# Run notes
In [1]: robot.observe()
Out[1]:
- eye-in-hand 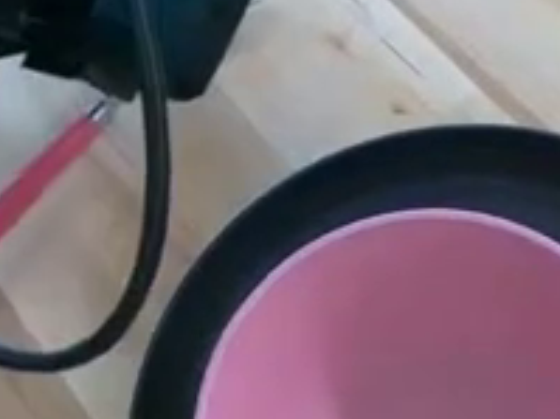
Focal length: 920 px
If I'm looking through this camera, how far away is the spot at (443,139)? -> 14.8 inches.
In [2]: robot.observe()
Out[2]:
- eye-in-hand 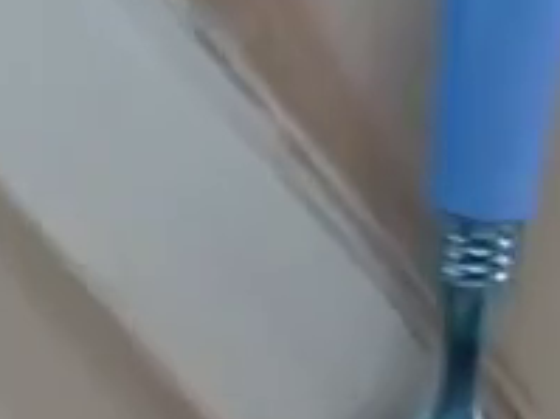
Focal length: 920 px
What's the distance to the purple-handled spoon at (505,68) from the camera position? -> 4.2 inches.
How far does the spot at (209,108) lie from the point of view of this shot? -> 5.2 inches.
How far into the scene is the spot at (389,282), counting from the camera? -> 5.1 inches.
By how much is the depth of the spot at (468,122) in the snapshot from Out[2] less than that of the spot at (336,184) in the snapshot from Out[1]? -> 10.5 inches.
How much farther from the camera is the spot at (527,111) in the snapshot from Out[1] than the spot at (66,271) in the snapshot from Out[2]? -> 10.1 inches.
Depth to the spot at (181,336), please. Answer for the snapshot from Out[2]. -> 5.8 inches.
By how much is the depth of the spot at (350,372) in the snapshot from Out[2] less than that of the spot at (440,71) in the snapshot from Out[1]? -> 11.4 inches.
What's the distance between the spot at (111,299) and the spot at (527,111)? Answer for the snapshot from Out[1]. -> 8.0 inches.
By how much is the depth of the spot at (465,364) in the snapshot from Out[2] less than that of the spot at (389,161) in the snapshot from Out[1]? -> 10.0 inches.
